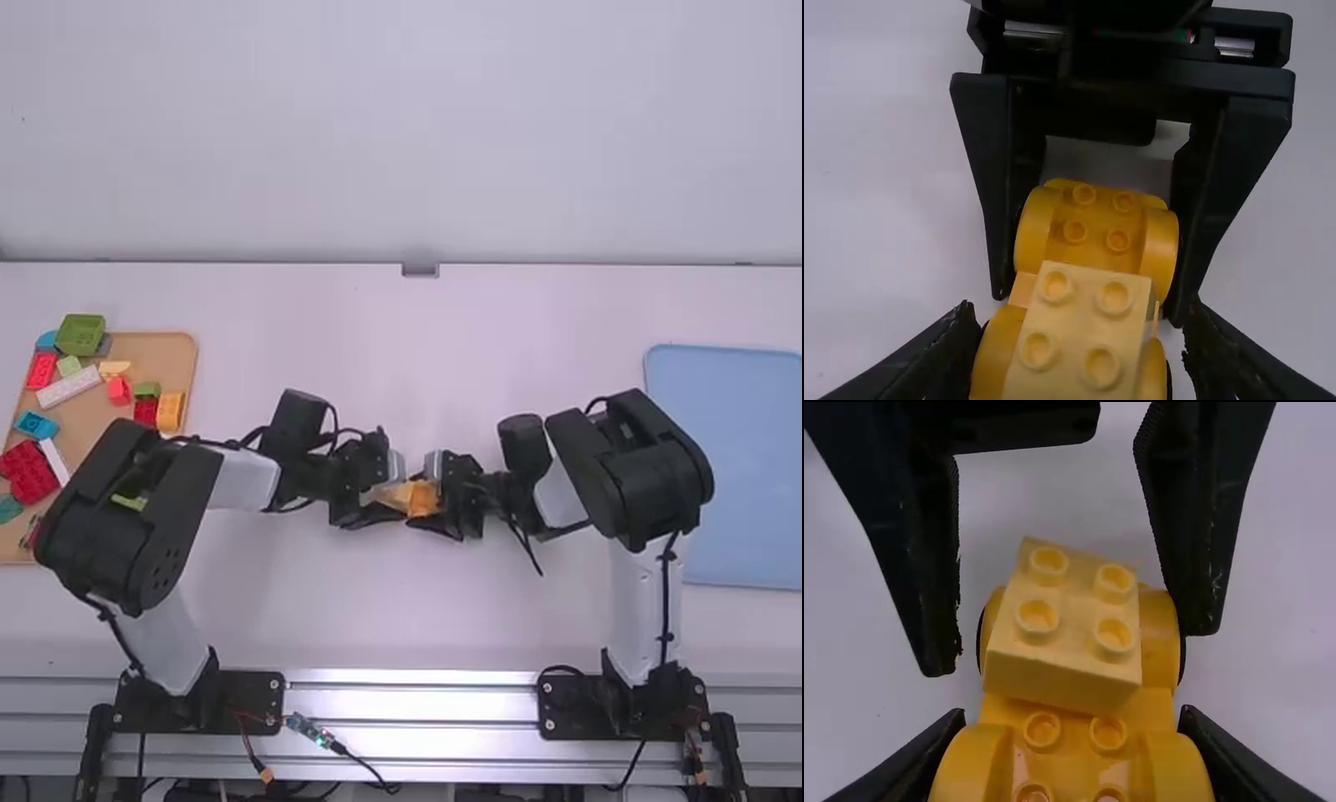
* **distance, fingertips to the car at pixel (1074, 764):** 2.2 centimeters
